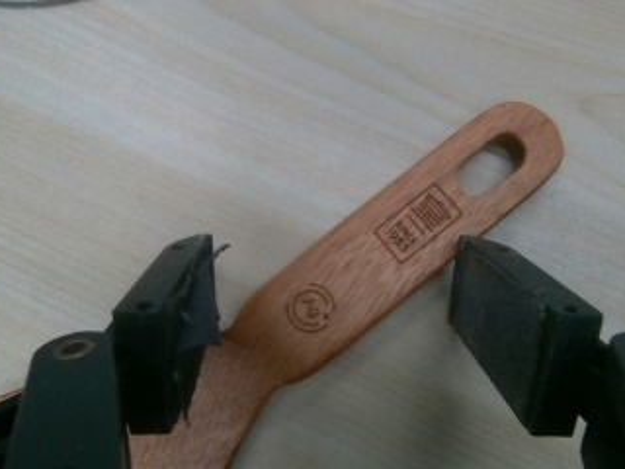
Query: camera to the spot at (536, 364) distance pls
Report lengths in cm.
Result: 6.9 centimetres
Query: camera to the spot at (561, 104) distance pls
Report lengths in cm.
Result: 12.3 centimetres
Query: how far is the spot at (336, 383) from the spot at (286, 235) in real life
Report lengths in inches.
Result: 1.7 inches
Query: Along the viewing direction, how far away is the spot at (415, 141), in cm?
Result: 12.2 centimetres
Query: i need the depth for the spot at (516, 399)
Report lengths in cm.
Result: 7.4 centimetres
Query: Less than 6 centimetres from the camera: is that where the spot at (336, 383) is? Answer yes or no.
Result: no
